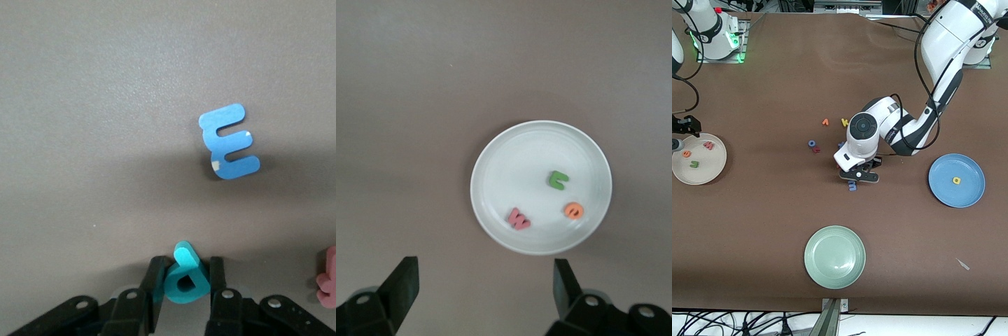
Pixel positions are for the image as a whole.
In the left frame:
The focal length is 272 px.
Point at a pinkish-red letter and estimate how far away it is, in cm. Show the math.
Location: (334, 279)
Endpoints: (334, 246), (334, 308)
Apparent span = 308 − 246 = 62 px
Physical span ≈ 3.5 cm
Depth = focal length × physical span ÷ apparent span = 272 × 3.5 ÷ 62 = 15.4 cm
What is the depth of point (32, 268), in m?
0.160
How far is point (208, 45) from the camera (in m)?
0.139
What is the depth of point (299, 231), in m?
0.153
